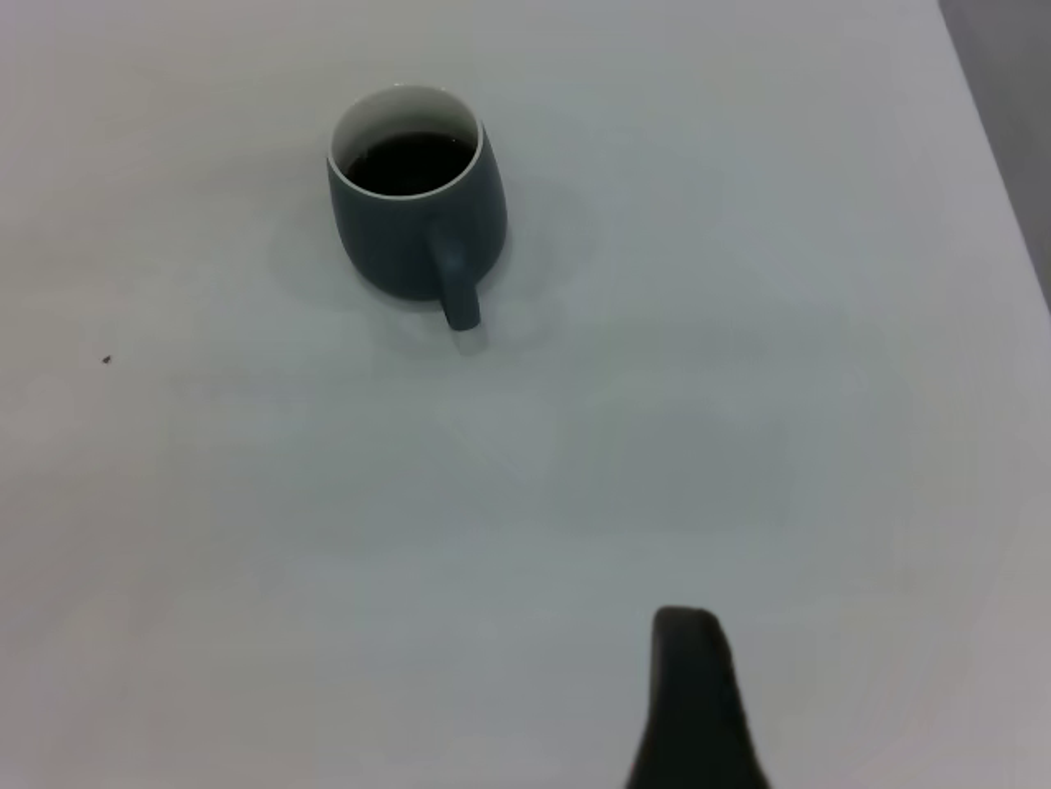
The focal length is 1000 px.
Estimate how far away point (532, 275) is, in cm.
58.7
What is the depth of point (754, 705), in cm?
46.6
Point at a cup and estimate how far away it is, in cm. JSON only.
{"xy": [411, 207], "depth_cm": 50.9}
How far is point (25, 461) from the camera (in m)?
0.528
